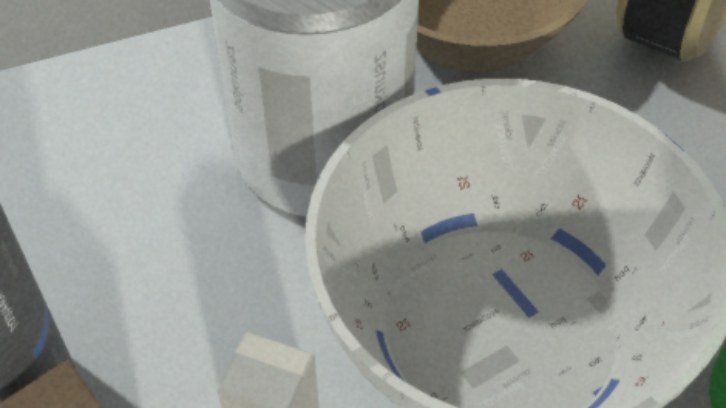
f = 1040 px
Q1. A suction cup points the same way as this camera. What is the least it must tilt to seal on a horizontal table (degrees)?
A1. 36

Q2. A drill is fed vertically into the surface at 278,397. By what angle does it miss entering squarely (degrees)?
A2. 0

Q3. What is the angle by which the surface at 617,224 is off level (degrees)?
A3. 63

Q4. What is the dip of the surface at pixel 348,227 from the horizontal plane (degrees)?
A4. 69

